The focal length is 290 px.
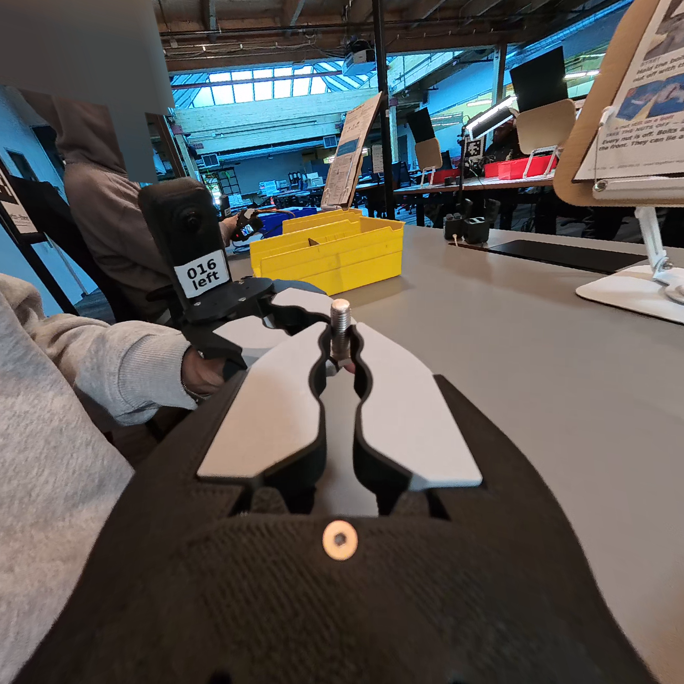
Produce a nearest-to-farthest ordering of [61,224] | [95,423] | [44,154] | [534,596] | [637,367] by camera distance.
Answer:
[534,596], [637,367], [95,423], [61,224], [44,154]

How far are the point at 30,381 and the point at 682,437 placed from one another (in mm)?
482

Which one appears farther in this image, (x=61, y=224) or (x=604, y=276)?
(x=61, y=224)

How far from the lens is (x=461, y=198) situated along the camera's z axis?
7.228ft

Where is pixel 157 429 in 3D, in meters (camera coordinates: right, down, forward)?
(-0.701, 0.332, 1.089)

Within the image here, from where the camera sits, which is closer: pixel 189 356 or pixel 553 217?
pixel 189 356

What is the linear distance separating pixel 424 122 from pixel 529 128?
38.08 inches

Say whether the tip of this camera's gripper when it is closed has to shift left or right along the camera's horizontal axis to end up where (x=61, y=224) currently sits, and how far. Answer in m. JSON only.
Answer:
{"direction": "left", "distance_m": 0.826}

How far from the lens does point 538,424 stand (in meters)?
0.23

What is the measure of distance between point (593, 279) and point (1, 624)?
0.68 m

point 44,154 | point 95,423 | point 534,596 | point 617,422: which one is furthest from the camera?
point 44,154

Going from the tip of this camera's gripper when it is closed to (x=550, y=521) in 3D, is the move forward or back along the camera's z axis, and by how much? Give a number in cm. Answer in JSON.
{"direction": "back", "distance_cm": 8.8}

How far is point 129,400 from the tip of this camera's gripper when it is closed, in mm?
253

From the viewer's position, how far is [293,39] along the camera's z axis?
4883mm

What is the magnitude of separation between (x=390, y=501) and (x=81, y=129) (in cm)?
114.2

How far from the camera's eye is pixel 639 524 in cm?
16.3

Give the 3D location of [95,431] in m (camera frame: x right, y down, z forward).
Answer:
(-0.213, 0.078, 0.249)

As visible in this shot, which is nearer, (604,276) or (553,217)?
(604,276)

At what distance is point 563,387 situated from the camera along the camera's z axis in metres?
0.26

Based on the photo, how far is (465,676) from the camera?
3.8cm

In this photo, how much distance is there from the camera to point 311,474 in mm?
73

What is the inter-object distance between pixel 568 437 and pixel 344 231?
623mm

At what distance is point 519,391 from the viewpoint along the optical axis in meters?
0.27

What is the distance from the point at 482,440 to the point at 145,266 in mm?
1156

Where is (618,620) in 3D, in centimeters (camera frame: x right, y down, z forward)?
(12.8, 12.9, 13.3)

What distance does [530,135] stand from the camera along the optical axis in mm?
1727

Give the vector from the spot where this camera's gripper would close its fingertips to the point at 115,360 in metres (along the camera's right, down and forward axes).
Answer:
(-0.211, 0.025, 0.122)
